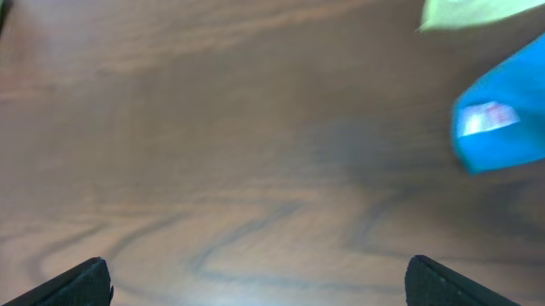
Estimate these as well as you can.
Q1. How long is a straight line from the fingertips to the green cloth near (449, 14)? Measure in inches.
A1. 11.0

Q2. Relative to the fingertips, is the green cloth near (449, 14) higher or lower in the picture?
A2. Higher

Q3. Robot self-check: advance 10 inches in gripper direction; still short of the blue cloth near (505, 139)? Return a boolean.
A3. False

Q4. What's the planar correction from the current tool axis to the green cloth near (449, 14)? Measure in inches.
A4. 6.4 right, then 3.3 up

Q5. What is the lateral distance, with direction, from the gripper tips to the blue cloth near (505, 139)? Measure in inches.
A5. 7.1 right

